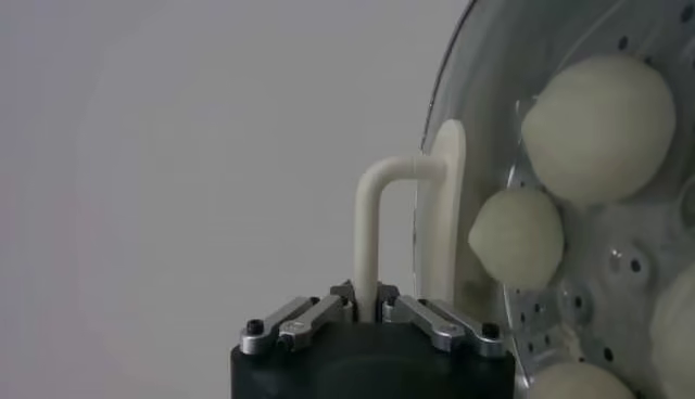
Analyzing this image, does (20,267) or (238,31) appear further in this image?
(20,267)

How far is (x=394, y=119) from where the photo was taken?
0.477 meters

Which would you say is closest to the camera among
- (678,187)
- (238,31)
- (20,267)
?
(678,187)

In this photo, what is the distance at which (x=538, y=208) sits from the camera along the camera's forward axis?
0.256m

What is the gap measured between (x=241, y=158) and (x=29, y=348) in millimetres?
423

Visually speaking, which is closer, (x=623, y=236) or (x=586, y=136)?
(x=586, y=136)

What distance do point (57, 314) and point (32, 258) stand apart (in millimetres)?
89

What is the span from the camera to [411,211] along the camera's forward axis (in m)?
0.505

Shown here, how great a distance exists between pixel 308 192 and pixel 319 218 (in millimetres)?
40

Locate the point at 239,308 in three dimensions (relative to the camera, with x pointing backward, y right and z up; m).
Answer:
(-0.525, -0.162, -0.158)

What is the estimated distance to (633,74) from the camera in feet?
0.572

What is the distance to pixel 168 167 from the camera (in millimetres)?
488

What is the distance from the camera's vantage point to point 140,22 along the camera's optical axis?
0.451 m

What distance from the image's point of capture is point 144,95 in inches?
18.46

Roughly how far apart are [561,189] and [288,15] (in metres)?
0.384

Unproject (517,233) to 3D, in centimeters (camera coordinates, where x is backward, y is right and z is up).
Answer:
(-25.4, 12.0, -2.3)

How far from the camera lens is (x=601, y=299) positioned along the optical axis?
8.57 inches
